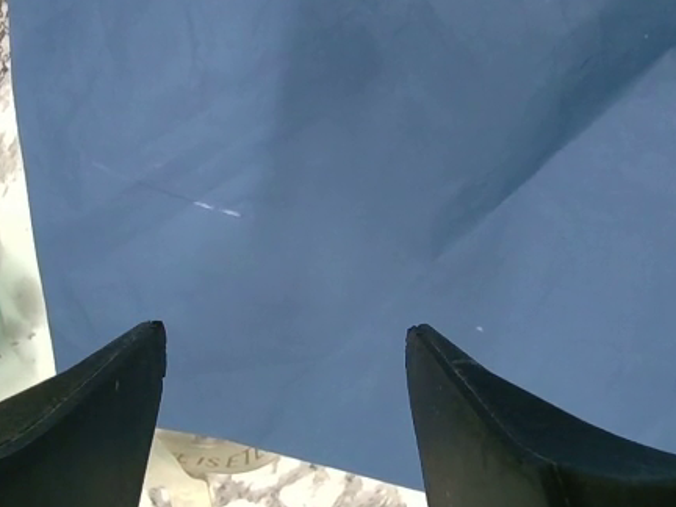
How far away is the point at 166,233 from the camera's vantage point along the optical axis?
26.0 cm

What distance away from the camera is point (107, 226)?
0.260 meters

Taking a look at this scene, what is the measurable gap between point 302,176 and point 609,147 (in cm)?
11.3

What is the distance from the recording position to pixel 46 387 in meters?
0.099

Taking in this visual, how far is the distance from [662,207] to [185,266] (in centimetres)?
19.4

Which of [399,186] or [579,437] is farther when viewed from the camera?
[399,186]

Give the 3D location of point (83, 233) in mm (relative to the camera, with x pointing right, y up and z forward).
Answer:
(-112, 9, 263)

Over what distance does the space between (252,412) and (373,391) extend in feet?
0.209

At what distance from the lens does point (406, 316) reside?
273 mm

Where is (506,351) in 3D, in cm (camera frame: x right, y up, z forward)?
(7.5, -4.4, 27.7)

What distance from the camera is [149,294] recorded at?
27.8 cm

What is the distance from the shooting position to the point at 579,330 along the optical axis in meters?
0.268

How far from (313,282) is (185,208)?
0.063 meters

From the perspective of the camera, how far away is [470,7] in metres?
0.204

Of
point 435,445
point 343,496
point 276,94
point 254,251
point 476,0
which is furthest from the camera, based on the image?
point 343,496

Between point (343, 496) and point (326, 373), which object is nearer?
point (326, 373)

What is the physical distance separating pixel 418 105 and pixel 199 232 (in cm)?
10.5

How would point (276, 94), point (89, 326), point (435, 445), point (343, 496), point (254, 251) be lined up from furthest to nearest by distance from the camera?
point (343, 496), point (89, 326), point (254, 251), point (276, 94), point (435, 445)

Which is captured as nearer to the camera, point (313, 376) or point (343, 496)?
point (313, 376)

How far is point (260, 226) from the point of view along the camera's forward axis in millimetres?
254

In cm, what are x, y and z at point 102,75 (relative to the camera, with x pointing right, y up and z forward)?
(-8.8, 6.6, 22.5)

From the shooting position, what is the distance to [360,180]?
24.0 centimetres

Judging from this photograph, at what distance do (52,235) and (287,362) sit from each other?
0.122 meters
